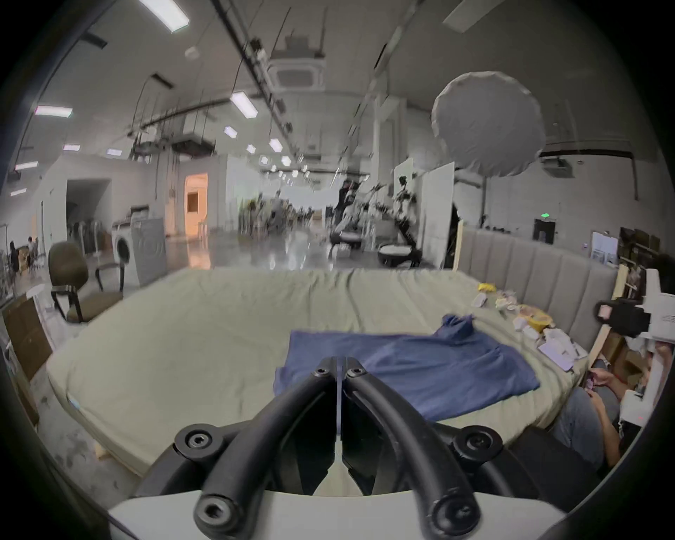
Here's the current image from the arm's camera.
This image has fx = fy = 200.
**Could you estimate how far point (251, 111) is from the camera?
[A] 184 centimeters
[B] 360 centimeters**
[B]

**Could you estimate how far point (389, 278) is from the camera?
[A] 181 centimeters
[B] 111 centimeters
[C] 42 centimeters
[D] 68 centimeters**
[B]

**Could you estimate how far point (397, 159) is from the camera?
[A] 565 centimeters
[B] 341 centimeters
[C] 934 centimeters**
[A]

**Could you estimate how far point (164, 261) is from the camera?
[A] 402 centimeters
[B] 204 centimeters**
[B]

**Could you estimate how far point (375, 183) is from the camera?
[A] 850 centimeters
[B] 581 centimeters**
[B]

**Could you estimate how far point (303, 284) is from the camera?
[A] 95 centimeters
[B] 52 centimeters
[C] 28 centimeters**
[A]

